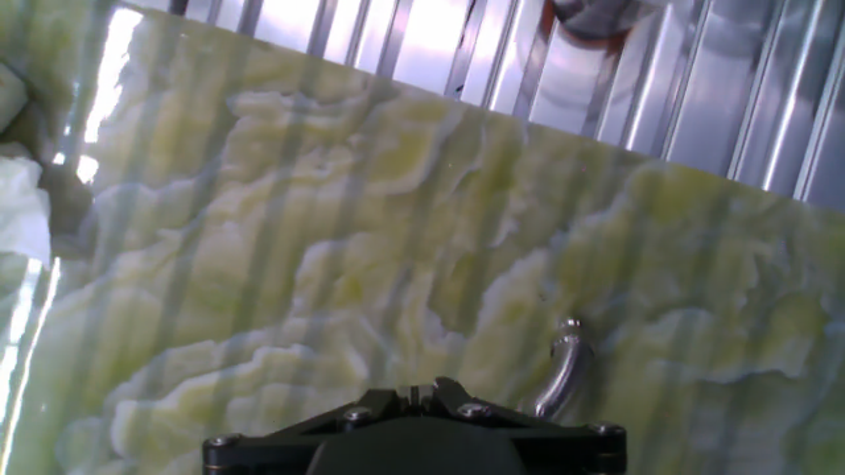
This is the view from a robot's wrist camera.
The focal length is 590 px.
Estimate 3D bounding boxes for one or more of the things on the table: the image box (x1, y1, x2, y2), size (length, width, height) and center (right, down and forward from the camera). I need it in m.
1. curved metal handle: [520, 319, 594, 421], [0.051, 0.020, 0.044], [0.070, 0.068, 0.314] m

